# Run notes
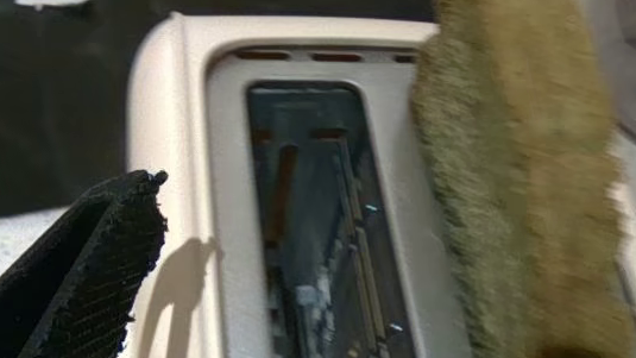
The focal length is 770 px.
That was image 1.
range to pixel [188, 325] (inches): 5.8
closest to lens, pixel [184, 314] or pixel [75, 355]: pixel [75, 355]
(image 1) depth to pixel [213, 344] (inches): 5.7
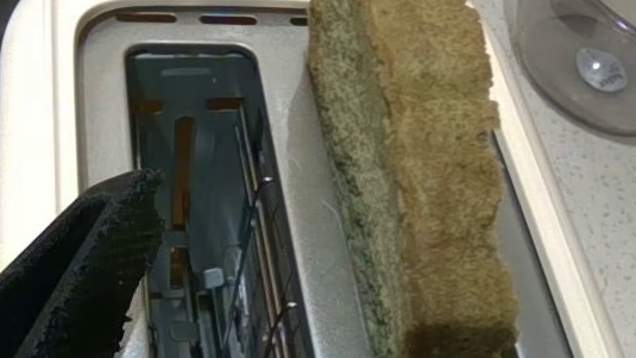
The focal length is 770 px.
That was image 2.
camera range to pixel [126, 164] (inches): 6.2
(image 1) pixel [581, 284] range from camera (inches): 3.9
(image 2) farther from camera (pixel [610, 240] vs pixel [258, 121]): pixel [610, 240]
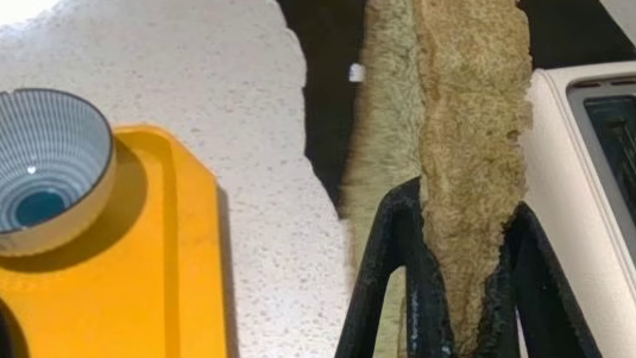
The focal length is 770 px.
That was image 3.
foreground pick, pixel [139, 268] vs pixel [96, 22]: pixel [139, 268]
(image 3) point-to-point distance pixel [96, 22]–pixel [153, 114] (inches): 4.7
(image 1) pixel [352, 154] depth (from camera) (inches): 7.8
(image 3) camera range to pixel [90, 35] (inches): 25.6
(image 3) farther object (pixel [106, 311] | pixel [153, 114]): pixel [153, 114]
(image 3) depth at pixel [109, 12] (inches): 26.4
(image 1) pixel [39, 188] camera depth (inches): 13.9
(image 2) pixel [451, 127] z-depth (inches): 3.7
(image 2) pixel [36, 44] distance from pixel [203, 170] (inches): 1.8
